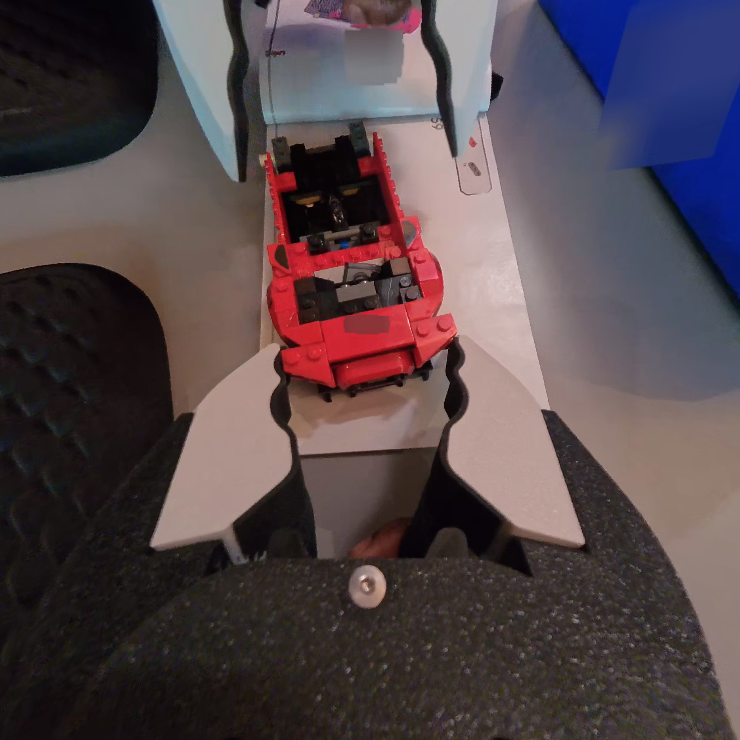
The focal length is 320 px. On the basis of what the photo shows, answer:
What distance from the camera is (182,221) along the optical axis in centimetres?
17.4

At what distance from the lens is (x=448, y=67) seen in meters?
0.116

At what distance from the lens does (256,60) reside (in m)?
0.203

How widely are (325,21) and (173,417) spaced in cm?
25.7

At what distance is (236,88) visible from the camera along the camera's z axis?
120 millimetres

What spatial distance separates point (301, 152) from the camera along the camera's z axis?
0.543ft

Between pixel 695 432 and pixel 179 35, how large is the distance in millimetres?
251

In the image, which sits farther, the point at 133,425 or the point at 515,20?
the point at 515,20

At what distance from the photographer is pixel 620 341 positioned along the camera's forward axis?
150mm

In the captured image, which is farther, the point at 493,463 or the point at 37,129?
the point at 37,129

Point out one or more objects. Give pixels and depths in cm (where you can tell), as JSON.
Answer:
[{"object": "booklet", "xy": [478, 315], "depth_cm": 15.6}, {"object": "blue box", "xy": [671, 88]}]

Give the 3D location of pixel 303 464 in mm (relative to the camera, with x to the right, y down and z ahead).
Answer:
(-29, 41, 140)

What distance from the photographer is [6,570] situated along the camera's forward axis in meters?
0.113

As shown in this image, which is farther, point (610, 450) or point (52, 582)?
point (610, 450)

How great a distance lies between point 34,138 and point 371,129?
184mm

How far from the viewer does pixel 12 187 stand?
0.597 ft

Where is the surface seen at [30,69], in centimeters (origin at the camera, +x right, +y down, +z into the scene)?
(-19.1, -16.9, 18.0)

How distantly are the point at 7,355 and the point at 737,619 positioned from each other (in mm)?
308
